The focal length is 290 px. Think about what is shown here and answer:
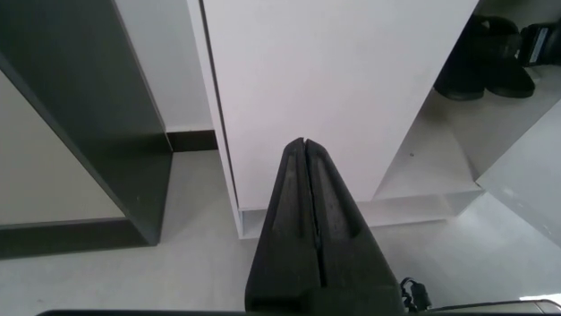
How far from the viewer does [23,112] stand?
0.298 metres

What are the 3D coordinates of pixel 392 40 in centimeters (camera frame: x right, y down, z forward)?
(10.8, -11.3, 28.0)

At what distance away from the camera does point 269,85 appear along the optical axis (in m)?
0.306

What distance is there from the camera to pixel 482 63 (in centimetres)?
42.2

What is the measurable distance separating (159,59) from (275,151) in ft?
1.055

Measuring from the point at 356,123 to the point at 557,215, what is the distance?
1.264 ft

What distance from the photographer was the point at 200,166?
0.714 meters

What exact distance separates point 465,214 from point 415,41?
54.4 cm

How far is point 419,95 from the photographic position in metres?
0.339

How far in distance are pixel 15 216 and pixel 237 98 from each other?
41.4 centimetres

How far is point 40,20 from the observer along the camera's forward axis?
302 millimetres

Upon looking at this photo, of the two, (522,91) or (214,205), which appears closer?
(522,91)

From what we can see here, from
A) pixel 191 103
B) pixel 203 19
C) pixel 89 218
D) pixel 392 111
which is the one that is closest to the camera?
pixel 203 19

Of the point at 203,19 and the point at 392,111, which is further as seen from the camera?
the point at 392,111

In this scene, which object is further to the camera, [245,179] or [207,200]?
[207,200]

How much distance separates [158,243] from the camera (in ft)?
1.954

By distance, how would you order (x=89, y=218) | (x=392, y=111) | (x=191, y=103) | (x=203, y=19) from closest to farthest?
(x=203, y=19) < (x=392, y=111) < (x=89, y=218) < (x=191, y=103)

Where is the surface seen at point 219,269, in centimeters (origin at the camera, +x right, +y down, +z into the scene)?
(-12.0, 22.1, 57.0)

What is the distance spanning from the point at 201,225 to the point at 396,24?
52.5 centimetres

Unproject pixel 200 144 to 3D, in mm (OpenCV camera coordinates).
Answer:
(-200, -33, 731)

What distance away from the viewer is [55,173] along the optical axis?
0.377 meters

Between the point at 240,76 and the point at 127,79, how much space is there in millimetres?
308

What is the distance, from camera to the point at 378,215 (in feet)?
2.076
